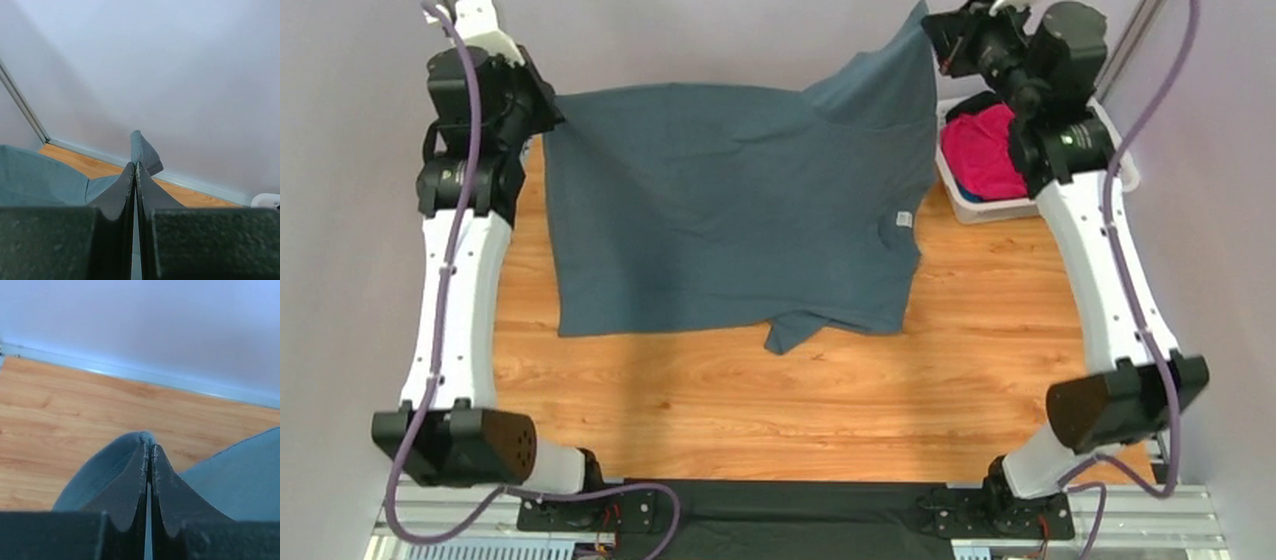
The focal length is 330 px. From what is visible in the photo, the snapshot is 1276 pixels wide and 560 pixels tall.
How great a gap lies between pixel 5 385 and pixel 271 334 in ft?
1.530

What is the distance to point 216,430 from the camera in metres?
0.628

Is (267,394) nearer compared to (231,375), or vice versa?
(231,375)

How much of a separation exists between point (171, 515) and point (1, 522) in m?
0.048

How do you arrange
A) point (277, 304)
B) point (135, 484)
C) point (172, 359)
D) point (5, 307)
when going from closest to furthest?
point (135, 484) → point (277, 304) → point (5, 307) → point (172, 359)

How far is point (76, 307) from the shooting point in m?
0.535

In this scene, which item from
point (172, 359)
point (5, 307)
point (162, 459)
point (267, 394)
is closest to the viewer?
point (162, 459)

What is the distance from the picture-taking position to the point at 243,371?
630mm

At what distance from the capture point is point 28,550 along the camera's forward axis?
0.105 feet

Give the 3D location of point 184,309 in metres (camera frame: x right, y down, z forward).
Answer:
(0.070, -0.173, 0.507)

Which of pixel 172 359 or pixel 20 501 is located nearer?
pixel 20 501

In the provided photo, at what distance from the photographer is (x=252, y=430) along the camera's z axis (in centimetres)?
64.0

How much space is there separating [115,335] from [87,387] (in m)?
0.110

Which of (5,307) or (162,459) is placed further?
(5,307)

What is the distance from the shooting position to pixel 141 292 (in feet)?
1.603

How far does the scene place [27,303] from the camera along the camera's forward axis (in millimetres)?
542

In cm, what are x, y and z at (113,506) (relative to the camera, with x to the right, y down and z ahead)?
(-0.6, 2.1, 8.2)

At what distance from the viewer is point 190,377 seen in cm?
66.9

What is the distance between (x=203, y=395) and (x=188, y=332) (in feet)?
0.499

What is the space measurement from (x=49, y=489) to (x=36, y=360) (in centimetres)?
25.3

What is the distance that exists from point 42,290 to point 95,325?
100 mm

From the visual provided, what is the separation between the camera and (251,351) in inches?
22.66

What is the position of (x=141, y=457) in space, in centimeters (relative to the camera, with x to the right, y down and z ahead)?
(0.1, 1.4, 12.9)
